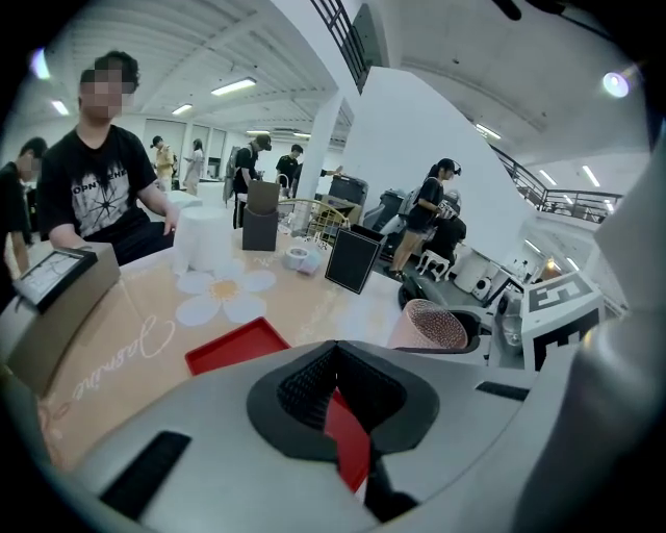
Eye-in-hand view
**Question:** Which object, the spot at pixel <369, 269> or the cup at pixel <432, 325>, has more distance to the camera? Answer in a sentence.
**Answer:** In this photo, of the spot at pixel <369, 269> and the cup at pixel <432, 325>, the more distant one is the spot at pixel <369, 269>.

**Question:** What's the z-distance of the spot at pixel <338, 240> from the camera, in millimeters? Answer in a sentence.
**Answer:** The spot at pixel <338, 240> is at a depth of 292 mm.

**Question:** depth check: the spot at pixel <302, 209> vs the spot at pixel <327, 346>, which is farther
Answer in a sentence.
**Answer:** Comparing the spot at pixel <327, 346> and the spot at pixel <302, 209>, the more distant object is the spot at pixel <302, 209>.

